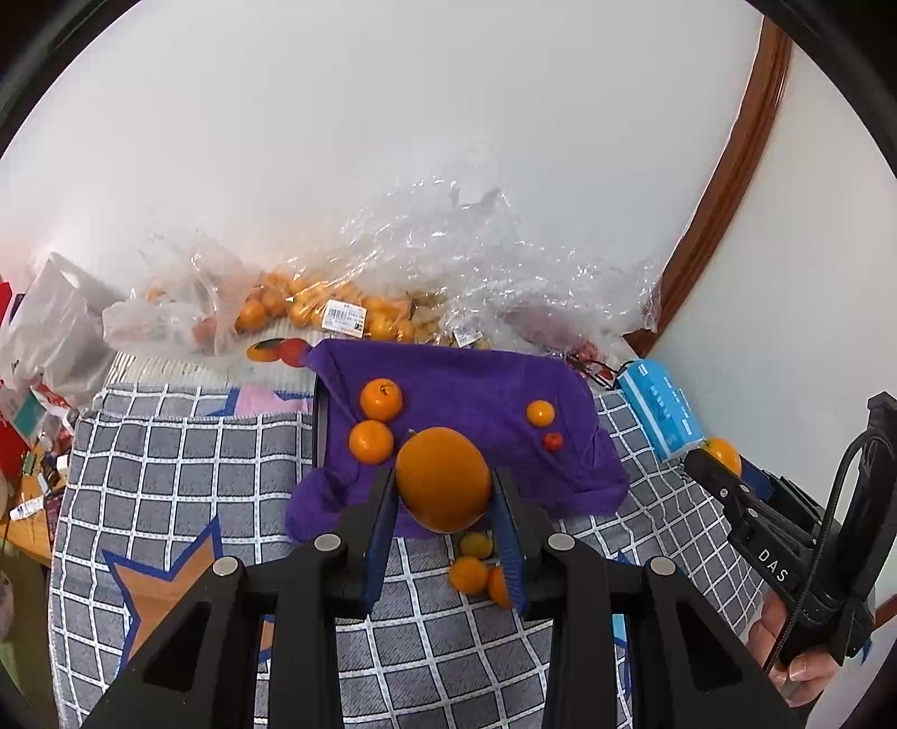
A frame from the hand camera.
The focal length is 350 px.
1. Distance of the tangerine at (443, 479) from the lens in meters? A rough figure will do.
approx. 0.10 metres
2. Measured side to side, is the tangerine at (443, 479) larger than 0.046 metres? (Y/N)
N
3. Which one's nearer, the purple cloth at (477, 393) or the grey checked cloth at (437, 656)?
the grey checked cloth
